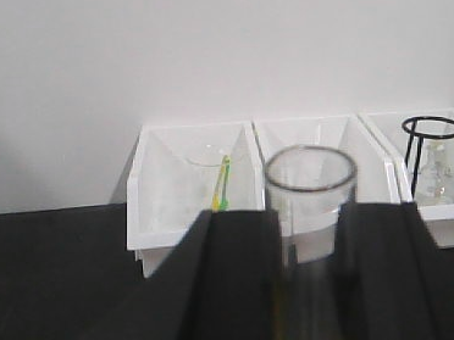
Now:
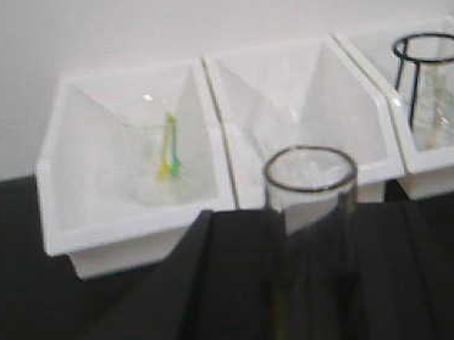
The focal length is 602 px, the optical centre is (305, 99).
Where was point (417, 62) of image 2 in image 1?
[421, 137]
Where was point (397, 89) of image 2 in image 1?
[405, 160]
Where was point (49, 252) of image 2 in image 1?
[129, 248]
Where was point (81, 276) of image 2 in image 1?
[145, 275]
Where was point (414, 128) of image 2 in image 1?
[416, 192]
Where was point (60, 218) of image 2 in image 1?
[138, 222]
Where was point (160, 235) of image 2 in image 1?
hidden
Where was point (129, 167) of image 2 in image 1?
[186, 201]
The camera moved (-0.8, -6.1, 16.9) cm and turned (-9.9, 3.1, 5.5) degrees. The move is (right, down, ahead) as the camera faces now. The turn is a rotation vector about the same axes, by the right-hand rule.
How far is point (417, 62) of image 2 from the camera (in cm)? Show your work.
Match in image 1: (421, 137)
Lens distortion: small
Corrected for the turn = (421, 137) rotated by (9.9, -3.1, -5.5) degrees = (386, 23)
Parallax in y = 23 - 62 = -39 px
Pixels from centre = 23 - 99 = -76 px
Depth = (focal length × move down - pixels from centre × move ahead) / parallax = (602 × (-6.1) - (-76) × 16.9) / (-39) = (-3672.2 - (-1284.4)) / (-39) = -2387.8 / (-39) = 61.2 cm
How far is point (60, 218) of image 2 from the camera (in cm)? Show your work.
Match in image 1: (138, 222)
Lens distortion: small
Corrected for the turn = (138, 222) rotated by (9.9, -3.1, -5.5) degrees = (114, 134)
Parallax in y = 134 - 218 = -84 px
Pixels from centre = 134 - 99 = 35 px
Depth = (focal length × move down - pixels from centre × move ahead) / parallax = (602 × (-6.1) - 35 × 16.9) / (-84) = (-3672.2 - 591.5) / (-84) = -4263.7 / (-84) = 50.8 cm
